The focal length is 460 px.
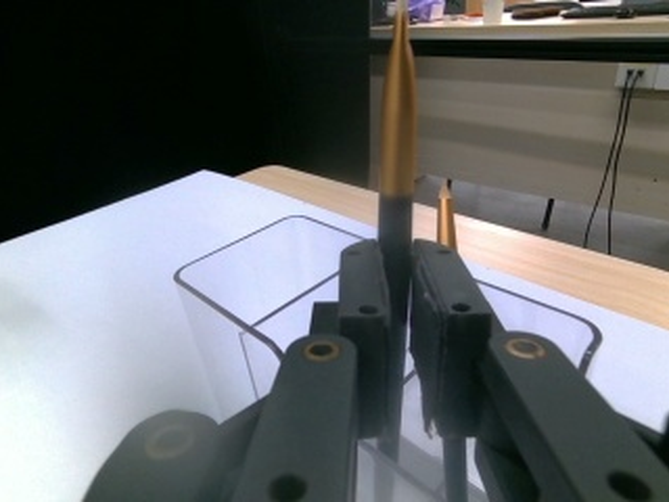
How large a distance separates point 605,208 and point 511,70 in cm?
48.7

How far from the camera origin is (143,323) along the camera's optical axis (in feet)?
1.008

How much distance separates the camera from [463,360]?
0.248 feet

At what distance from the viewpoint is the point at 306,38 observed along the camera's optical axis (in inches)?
49.27

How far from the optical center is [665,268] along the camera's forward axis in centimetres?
131.6

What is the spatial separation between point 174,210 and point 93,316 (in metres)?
0.173

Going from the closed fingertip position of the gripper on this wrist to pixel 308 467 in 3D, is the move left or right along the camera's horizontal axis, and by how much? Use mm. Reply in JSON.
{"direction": "left", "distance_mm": 17}

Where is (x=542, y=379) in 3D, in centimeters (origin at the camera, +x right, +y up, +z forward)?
(2.9, -1.8, 6.2)

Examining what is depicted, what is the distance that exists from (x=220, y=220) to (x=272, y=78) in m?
1.018

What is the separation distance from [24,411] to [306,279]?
0.584 ft

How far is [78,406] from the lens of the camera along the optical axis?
24.7 centimetres

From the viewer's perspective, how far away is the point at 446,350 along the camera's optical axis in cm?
7.5

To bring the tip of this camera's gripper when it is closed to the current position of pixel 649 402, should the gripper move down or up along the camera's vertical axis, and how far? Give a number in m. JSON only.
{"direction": "down", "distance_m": 0.066}

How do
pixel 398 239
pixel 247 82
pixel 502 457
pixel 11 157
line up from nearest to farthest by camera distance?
1. pixel 502 457
2. pixel 398 239
3. pixel 11 157
4. pixel 247 82

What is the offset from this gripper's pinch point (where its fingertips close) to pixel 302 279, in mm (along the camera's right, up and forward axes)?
(-27, -6, 84)

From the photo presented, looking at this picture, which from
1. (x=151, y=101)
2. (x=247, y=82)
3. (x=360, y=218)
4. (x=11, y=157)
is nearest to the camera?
(x=360, y=218)

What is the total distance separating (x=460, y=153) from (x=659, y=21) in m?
0.647

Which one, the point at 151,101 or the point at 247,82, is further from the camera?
the point at 247,82

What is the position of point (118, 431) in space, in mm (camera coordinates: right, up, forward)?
(-107, -90, 230)

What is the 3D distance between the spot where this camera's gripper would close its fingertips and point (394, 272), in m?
0.007

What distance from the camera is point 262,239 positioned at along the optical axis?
0.183 meters

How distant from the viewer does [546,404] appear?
0.057 m

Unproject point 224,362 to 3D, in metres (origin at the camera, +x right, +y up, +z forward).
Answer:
(-0.038, -0.039, 0.160)

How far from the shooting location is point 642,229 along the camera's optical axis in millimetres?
1496

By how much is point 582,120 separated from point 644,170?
0.212m

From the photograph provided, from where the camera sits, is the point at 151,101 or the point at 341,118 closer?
the point at 151,101

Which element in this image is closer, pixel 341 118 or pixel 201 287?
pixel 201 287
